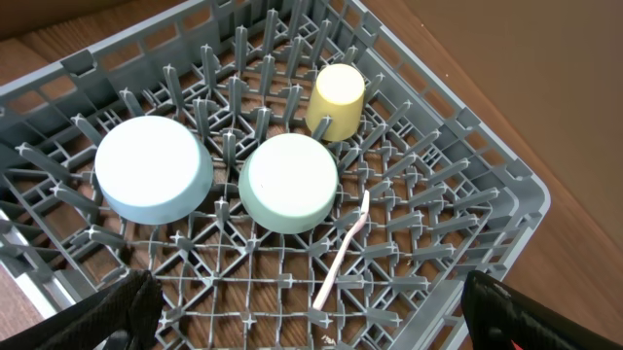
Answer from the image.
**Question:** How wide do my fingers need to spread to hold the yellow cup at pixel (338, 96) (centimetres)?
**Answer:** About 6.6 centimetres across.

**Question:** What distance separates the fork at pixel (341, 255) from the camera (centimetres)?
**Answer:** I'd say 38.0 centimetres.

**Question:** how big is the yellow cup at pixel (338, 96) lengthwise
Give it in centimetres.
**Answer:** I'd put the yellow cup at pixel (338, 96) at 10.3 centimetres.

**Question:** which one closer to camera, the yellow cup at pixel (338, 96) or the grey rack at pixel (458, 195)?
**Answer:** The yellow cup is nearer.

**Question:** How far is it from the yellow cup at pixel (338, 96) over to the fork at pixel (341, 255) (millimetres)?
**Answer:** Around 188 millimetres, point to point.

